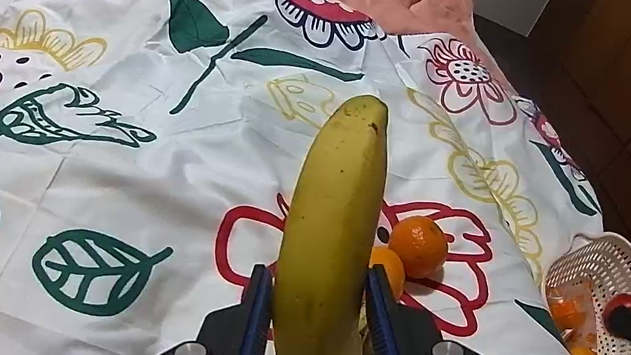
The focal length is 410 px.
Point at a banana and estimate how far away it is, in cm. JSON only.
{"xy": [336, 203], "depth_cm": 10.9}
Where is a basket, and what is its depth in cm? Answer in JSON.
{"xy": [605, 260], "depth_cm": 37.0}
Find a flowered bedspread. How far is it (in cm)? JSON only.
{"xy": [66, 170], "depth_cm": 18.1}
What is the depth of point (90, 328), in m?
0.146
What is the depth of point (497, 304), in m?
0.236
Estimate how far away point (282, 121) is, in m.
0.298
